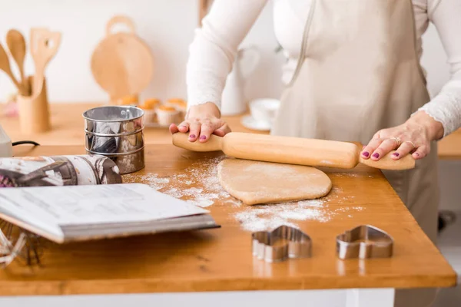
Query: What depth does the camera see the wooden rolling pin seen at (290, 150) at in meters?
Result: roughly 1.56m
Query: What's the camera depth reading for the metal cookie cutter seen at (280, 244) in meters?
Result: roughly 1.32m
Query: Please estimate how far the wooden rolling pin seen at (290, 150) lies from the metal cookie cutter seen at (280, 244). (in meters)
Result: roughly 0.28m
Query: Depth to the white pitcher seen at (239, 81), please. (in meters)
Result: roughly 2.51m
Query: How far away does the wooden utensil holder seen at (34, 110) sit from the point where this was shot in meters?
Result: roughly 2.31m
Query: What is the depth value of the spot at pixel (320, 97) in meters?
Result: roughly 1.85m
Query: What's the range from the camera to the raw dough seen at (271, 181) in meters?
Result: roughly 1.49m
